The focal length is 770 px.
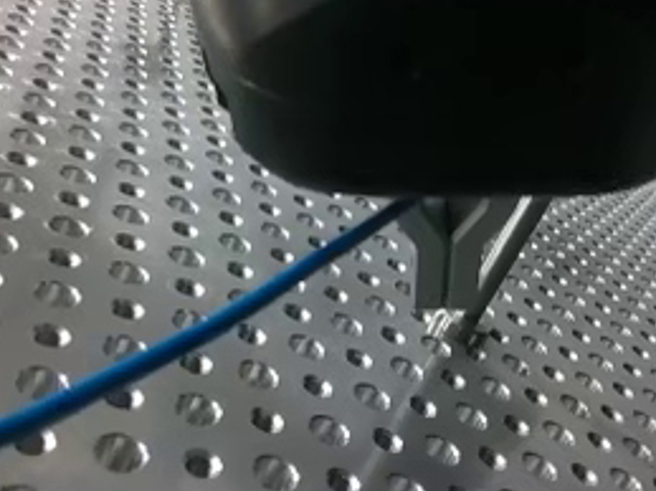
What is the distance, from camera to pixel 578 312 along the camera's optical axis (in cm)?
28.1

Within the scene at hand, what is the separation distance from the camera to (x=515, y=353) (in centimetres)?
23.1

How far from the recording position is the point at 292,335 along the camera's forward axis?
0.189 meters

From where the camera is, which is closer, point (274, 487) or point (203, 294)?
point (274, 487)

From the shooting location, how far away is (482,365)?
0.215 meters

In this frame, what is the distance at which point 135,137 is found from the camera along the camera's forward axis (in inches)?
9.87

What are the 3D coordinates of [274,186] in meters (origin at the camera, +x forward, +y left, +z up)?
(0.264, 0.018, 0.020)

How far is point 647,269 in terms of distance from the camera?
37.1cm

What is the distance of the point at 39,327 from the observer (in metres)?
0.155

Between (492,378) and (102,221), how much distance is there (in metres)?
0.112

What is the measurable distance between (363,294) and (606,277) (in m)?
0.158

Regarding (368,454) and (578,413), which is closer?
(368,454)

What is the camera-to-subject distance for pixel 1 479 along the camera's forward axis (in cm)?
12.1

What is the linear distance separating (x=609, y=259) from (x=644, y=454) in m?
0.164

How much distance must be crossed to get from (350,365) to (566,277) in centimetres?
15.5

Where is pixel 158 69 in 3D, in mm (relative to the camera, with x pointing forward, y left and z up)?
(318, 68, 71)

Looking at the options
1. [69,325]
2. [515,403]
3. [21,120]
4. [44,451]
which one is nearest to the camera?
[44,451]

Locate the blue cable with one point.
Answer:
(158, 350)
